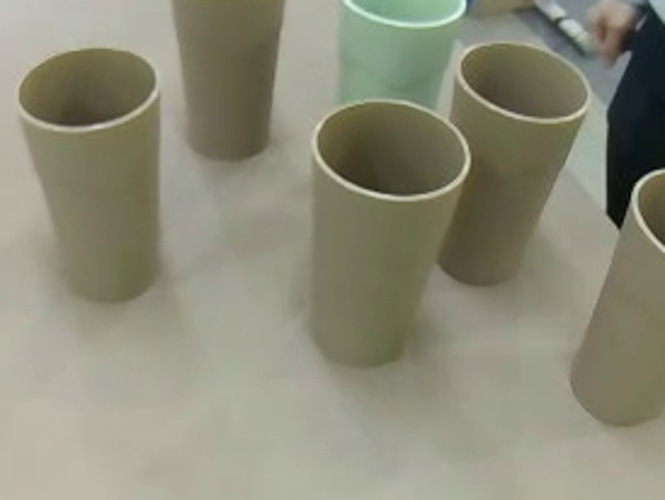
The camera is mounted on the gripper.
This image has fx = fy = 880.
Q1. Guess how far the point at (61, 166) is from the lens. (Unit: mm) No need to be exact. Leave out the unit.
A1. 496

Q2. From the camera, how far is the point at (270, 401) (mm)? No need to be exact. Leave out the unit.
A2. 550

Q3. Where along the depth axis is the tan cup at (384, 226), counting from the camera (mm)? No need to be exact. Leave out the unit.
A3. 466

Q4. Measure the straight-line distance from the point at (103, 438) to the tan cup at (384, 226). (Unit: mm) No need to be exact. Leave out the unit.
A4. 220

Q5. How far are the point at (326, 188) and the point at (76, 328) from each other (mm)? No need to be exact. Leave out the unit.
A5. 220

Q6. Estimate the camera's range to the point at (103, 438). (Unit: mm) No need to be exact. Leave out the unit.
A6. 521

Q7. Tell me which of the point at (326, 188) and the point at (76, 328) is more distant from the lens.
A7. point at (76, 328)

